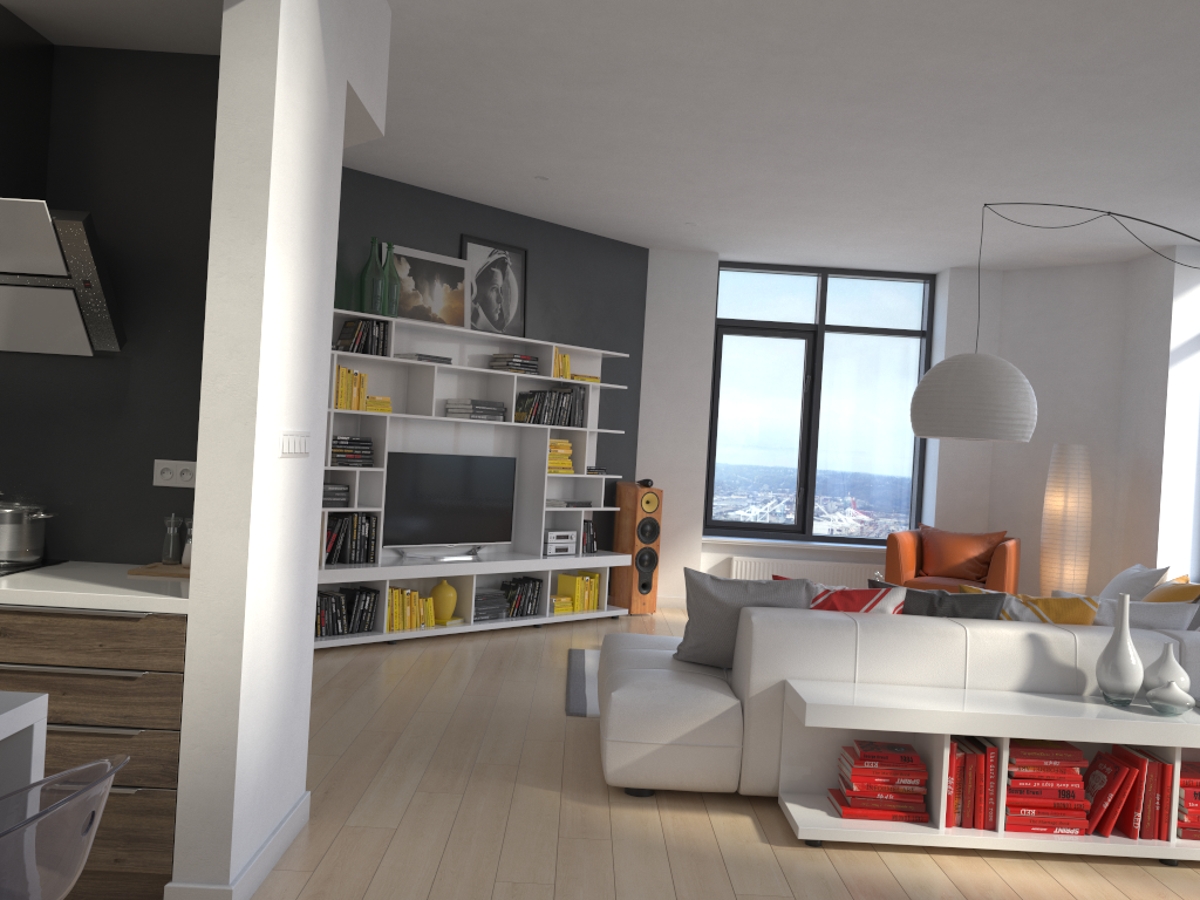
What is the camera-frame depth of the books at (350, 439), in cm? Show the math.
Opposite edges: (332, 438), (372, 440)
Physical size parallel to the image plane ≈ 25.0 cm
Apparent size = √((372 − 332)² + (440 − 438)²) = 40 px
Focal length ≈ 1040 px
Distance from the camera = focal length × physical size / apparent size = 1040 × 25.0 / 40 = 650.0 cm
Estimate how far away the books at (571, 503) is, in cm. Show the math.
Opposite edges: (545, 502), (592, 504)
Physical size parallel to the image plane ≈ 35.5 cm
Apparent size = √((592 − 545)² + (504 − 502)²) = 47 px
Distance from the camera = focal length × physical size / apparent size = 1040 × 35.5 / 47 = 785.5 cm
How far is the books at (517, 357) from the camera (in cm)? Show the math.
Opposite edges: (491, 356), (537, 358)
Physical size parallel to the image plane ≈ 33.8 cm
Apparent size = √((537 − 491)² + (358 − 356)²) = 46 px
Distance from the camera = focal length × physical size / apparent size = 1040 × 33.8 / 46 = 764.2 cm
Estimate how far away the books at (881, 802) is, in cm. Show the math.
Opposite edges: (829, 790), (922, 798)
Physical size parallel to the image plane ≈ 33.5 cm
Apparent size = √((922 − 829)² + (798 − 790)²) = 93 px
Distance from the camera = focal length × physical size / apparent size = 1040 × 33.5 / 93 = 374.6 cm
